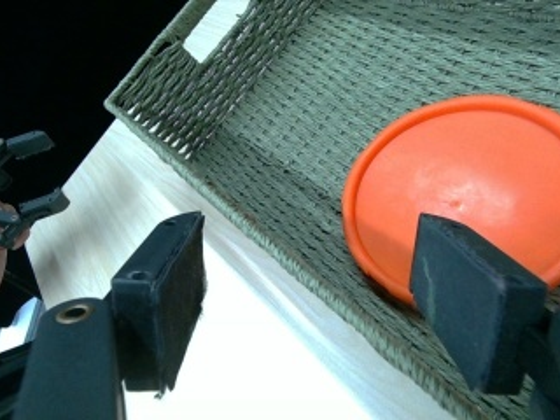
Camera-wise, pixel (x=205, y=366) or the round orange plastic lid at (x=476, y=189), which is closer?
The round orange plastic lid at (x=476, y=189) is closer.
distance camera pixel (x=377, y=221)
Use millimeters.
It's roughly 266 mm from the lens.
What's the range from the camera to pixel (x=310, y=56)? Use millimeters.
Its depth is about 397 mm.
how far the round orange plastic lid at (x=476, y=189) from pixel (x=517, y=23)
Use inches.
approx 5.9 in
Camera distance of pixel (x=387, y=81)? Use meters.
Around 0.335 m.
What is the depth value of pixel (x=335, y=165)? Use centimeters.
32.6 cm or so.
